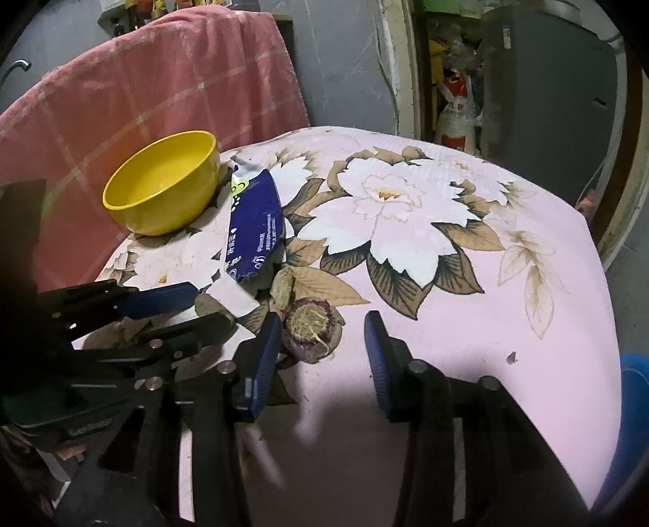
Query: What's the range from the camera to the spot at (x=249, y=140)? A rough figure will do. Use a full sentence.
Result: The estimated depth of the spot at (x=249, y=140) from the camera is 39cm.
Query: What's the range from the camera to the spot at (x=411, y=174)? A rough figure will do. Use a full sentence.
Result: The estimated depth of the spot at (x=411, y=174) from the camera is 16cm.
Query: What's the range from the camera to the spot at (x=460, y=275)? A rough figure will do. Use a full sentence.
Result: The estimated depth of the spot at (x=460, y=275) from the camera is 11cm.
Query: What's the range from the camera to the spot at (x=327, y=223)? A rough figure will do. Use a full sentence.
Result: The estimated depth of the spot at (x=327, y=223) from the camera is 16cm.
Query: What's the range from the camera to the spot at (x=429, y=338)? A rough figure will do. Use a full sentence.
Result: The estimated depth of the spot at (x=429, y=338) from the camera is 10cm.
Query: What's the range from the camera to the spot at (x=263, y=418)? A rough figure will do. Use a full sentence.
Result: The estimated depth of the spot at (x=263, y=418) from the camera is 10cm.
Query: How far is the spot at (x=460, y=275) away from the spot at (x=411, y=174)? A rough figure will do. Use a full sentence.
Result: distance from the spot at (x=460, y=275) to the spot at (x=411, y=174) is roughly 9cm
